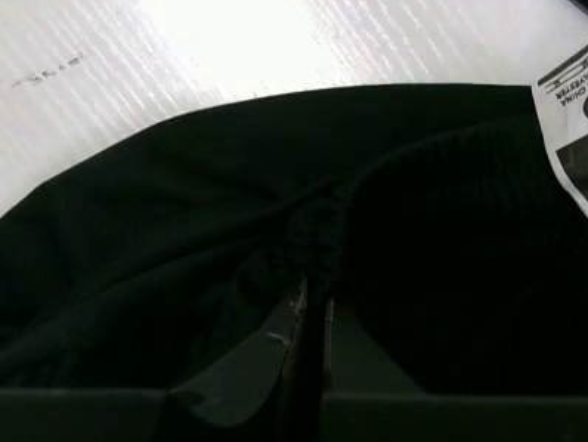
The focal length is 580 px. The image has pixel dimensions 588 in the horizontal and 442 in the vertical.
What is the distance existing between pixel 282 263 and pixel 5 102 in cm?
10.8

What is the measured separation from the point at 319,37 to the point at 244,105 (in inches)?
1.23

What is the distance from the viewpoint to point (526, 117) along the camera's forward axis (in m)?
0.155

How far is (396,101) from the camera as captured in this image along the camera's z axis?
0.566ft

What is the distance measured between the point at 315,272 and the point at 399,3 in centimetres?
8.9

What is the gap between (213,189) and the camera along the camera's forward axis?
17.5 centimetres

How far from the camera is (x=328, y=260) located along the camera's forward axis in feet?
0.463

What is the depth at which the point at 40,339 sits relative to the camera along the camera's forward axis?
15.6 cm

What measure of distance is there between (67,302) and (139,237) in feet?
0.094

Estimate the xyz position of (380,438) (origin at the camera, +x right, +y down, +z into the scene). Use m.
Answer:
(0.005, 0.012, 0.032)

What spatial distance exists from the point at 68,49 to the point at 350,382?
0.493ft

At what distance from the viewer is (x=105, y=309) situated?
154 mm

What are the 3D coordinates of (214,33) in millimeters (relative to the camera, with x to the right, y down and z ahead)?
(-24, -58, 181)

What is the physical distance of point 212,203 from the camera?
0.174 metres

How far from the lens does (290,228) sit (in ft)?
0.507

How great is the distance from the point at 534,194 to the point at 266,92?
8.5 cm

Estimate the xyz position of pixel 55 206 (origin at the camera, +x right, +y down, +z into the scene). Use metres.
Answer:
(-0.071, -0.004, 0.180)

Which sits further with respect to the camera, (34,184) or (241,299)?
(34,184)

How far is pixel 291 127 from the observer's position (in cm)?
17.5

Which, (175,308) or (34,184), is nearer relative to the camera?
(175,308)
